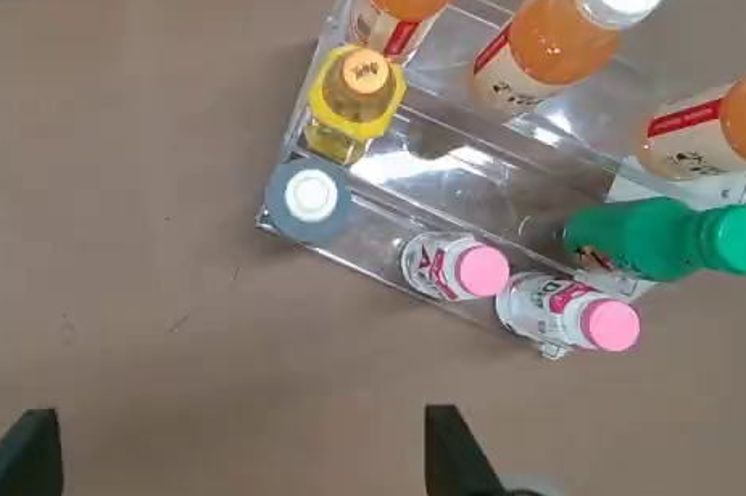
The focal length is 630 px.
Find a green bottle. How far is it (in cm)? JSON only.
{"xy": [651, 239], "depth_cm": 45.8}
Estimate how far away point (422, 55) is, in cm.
50.6
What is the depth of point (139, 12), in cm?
71.0
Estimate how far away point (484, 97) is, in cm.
48.3
